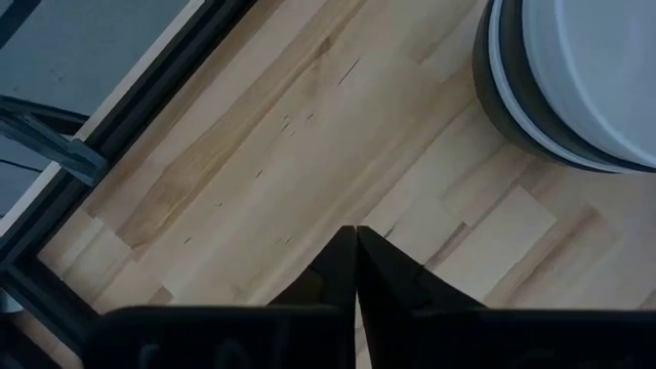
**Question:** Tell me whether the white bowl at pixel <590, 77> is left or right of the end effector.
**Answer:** Right.

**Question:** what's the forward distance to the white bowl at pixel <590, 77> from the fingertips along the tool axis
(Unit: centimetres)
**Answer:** 4.2 centimetres.

